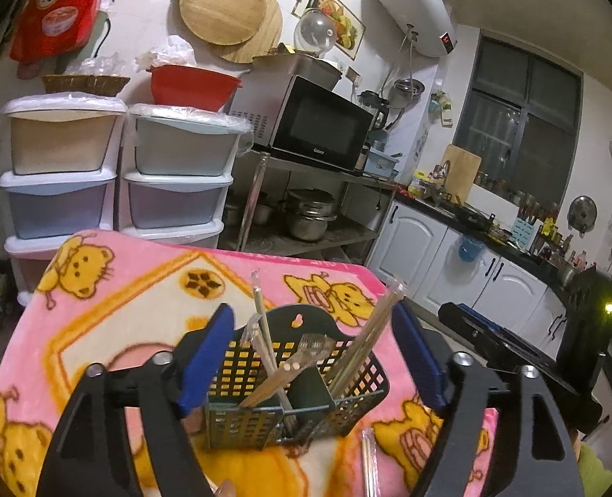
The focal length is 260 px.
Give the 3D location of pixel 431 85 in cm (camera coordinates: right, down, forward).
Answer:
(99.2, -128.8, 156.3)

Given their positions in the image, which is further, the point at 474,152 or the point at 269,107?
the point at 474,152

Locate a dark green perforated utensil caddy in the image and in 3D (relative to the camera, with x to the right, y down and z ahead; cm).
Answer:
(293, 412), at (-1.1, 14.1, 18.8)

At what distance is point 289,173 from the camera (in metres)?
1.38

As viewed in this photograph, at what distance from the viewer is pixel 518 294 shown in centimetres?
117.9

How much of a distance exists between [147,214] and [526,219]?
2.36 metres

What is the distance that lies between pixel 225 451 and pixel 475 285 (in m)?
1.65

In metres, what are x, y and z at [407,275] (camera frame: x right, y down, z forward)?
(0.702, 0.190, 1.674)

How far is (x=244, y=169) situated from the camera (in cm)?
114.8

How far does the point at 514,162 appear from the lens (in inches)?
61.95

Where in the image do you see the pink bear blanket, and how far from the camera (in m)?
(122, 296), 0.340 m

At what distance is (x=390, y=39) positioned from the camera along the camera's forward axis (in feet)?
4.36

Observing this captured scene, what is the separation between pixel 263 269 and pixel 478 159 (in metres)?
2.02

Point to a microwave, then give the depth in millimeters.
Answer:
(317, 124), 805 millimeters

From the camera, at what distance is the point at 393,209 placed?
1.66 meters

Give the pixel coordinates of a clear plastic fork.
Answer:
(313, 348)

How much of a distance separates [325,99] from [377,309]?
29.98 inches

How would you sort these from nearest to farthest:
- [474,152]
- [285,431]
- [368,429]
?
[285,431]
[368,429]
[474,152]

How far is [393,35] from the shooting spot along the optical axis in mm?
1318

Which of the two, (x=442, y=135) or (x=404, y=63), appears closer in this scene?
(x=404, y=63)

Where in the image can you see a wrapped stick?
(263, 324)

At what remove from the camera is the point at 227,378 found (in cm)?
24.2
